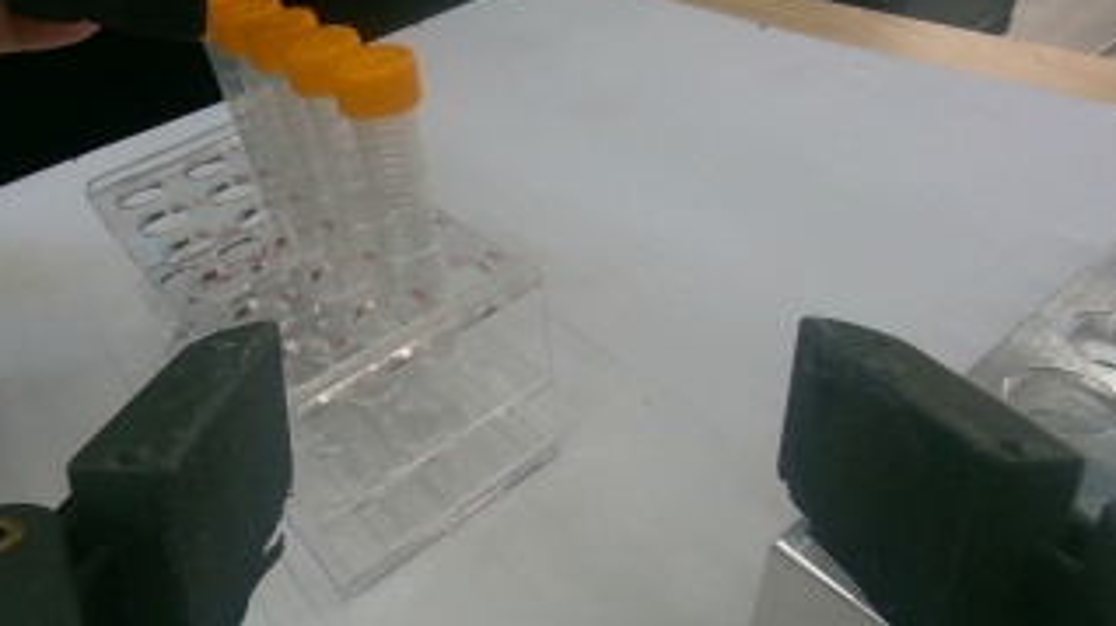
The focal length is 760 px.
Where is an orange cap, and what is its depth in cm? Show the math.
Pixel: (376, 78)
Opposite edges: (334, 80), (418, 80)
Apparent size = 418 − 334 = 84 px
Physical size ≈ 2.0 cm
Depth = focal length × physical size ÷ apparent size = 760 × 2.0 ÷ 84 = 18.1 cm
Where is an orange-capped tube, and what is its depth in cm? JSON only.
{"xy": [285, 26], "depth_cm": 20.7}
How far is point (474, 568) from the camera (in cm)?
21.8
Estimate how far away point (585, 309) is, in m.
0.29
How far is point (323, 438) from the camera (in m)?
0.21
